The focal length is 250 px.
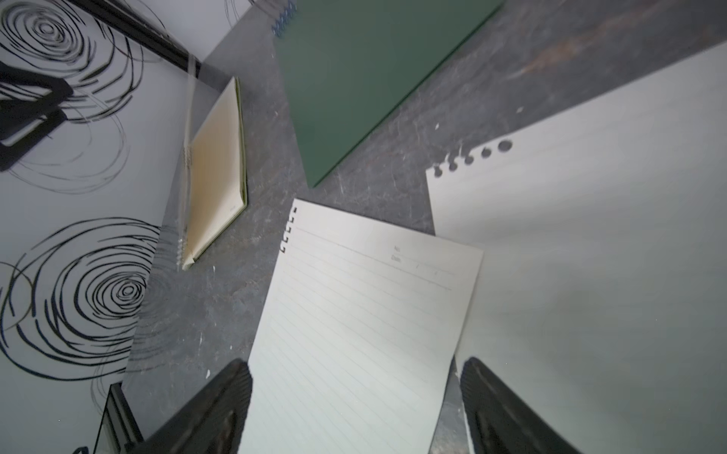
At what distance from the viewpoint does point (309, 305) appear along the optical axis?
210mm

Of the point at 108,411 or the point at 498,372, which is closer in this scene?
the point at 498,372

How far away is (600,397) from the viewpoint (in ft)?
0.321

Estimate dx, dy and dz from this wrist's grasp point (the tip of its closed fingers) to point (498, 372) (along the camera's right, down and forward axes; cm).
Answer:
(6.7, 1.4, 2.5)

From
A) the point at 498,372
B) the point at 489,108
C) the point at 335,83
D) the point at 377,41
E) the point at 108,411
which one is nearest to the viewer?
the point at 498,372

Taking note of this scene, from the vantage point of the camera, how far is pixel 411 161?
0.176 meters

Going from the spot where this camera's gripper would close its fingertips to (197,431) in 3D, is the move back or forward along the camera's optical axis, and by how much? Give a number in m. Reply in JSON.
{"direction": "back", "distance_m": 0.030}

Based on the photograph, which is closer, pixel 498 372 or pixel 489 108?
pixel 498 372

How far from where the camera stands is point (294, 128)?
28.0 centimetres

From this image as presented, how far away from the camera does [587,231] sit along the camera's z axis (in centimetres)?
11.0

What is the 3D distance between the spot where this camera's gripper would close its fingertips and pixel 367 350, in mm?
77

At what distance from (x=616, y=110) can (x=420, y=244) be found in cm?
10.5

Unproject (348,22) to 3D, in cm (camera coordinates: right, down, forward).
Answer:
(-0.8, -19.2, 25.6)

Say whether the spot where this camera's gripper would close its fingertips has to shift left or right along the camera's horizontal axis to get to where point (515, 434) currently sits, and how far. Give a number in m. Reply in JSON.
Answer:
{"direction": "right", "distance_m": 0.040}

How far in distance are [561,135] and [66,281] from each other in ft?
2.583

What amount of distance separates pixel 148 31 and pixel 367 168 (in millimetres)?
746

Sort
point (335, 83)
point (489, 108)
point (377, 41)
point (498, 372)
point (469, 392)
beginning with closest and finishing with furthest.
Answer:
point (469, 392) < point (498, 372) < point (489, 108) < point (377, 41) < point (335, 83)

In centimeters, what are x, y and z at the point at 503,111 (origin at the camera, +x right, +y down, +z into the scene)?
(8.3, -6.0, 14.3)

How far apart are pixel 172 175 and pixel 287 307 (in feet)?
1.989

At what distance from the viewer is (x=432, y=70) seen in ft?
0.580

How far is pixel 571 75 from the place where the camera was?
12.5 cm

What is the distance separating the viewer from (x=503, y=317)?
12.3cm

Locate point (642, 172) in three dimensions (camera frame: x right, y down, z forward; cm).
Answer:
(11.6, -2.0, 10.3)

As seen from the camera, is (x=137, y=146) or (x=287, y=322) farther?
(x=137, y=146)

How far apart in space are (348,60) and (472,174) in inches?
6.76

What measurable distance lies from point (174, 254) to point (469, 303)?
51.8cm

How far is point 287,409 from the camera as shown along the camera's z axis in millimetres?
203
